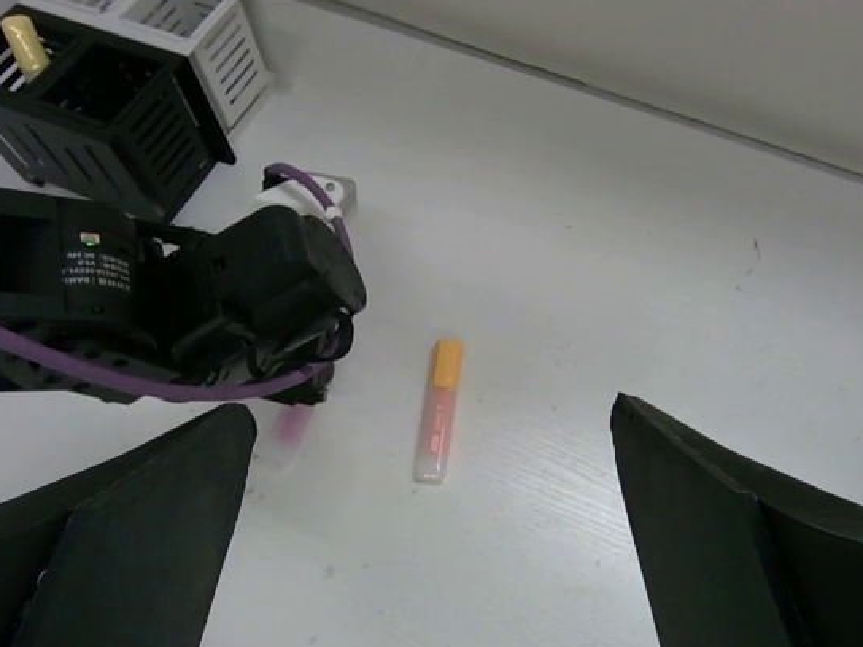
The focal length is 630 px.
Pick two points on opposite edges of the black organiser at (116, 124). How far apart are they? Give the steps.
Real size ≈ 14.9 cm
Edge pixels: (65, 186), (114, 35)
Size in the image = sqrt((114 - 65)^2 + (186 - 35)^2) = 159 px
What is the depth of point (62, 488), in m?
0.092
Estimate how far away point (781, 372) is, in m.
0.517
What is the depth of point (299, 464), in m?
0.491
